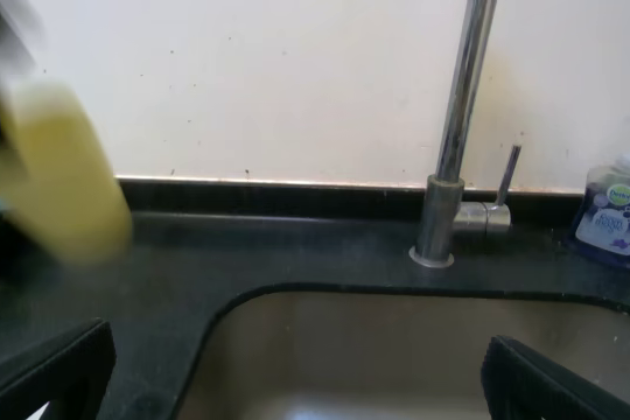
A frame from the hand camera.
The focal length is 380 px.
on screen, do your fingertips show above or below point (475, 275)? Below.
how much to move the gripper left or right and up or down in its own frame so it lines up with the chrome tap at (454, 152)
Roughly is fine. 15 cm to the right; 5 cm down.
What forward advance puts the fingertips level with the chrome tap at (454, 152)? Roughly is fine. 29 cm.
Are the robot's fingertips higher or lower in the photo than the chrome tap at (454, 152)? Lower.
